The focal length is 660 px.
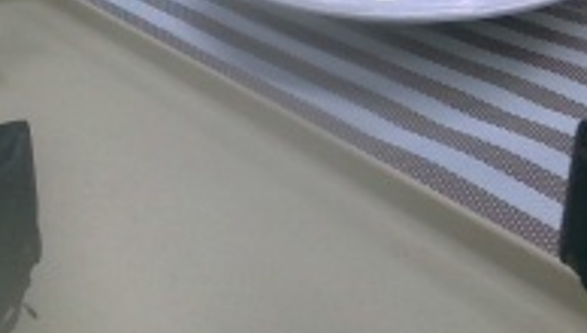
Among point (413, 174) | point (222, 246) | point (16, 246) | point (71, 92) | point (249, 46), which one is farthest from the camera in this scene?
point (249, 46)

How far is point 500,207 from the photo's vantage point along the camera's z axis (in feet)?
0.722

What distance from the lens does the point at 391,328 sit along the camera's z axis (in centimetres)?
18.4

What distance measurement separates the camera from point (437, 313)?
187mm

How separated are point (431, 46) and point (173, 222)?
0.144 meters

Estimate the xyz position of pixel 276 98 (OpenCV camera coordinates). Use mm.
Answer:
(-7, -28, 268)

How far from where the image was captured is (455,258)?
0.200 meters

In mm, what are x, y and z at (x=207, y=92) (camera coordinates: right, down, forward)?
(-35, -30, 262)

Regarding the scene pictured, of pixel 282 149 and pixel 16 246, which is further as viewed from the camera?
pixel 282 149

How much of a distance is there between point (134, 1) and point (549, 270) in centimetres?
24.2

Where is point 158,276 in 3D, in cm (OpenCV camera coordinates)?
(-4.1, 3.3, 19.9)

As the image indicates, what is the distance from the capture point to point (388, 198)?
216mm

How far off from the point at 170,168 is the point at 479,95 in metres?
0.124

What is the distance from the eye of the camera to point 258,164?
0.234 metres

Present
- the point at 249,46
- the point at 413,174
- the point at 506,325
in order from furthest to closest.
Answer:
the point at 249,46 > the point at 413,174 > the point at 506,325

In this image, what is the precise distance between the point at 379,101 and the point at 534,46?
78 millimetres

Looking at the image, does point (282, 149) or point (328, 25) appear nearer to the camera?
point (282, 149)

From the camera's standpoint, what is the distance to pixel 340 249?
0.204m

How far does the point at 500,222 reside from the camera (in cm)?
21.5

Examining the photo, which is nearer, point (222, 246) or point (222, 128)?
point (222, 246)

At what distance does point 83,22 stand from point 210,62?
0.237 feet

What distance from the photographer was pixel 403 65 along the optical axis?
282 mm

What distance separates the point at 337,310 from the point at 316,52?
0.137 meters
